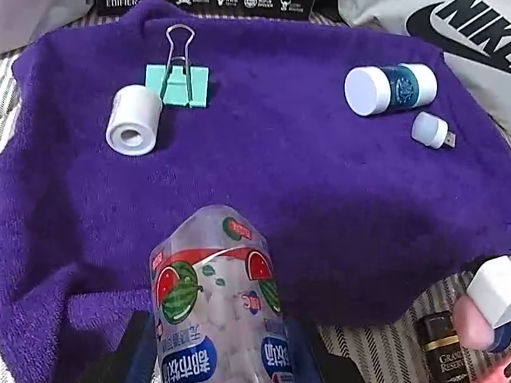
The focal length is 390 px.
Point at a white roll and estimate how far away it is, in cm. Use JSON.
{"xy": [133, 121], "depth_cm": 20.2}
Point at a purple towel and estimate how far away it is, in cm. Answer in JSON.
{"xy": [260, 177], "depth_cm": 22.5}
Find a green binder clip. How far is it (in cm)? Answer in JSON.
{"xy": [179, 83], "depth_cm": 24.2}
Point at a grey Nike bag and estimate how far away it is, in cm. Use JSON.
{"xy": [494, 32], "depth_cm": 25.2}
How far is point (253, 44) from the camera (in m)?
0.28
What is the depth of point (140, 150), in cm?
21.9
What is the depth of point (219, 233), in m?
0.10
